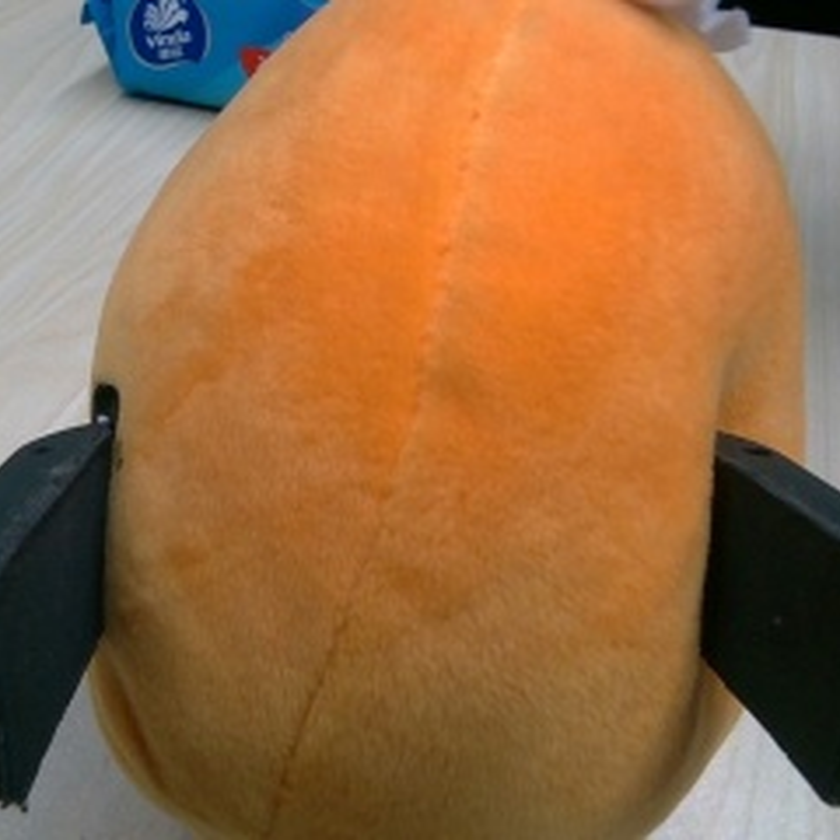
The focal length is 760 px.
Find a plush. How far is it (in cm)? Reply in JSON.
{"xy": [453, 351], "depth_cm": 6.8}
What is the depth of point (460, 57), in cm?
7.5
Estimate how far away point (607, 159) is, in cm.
7.3
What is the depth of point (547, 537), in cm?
6.7
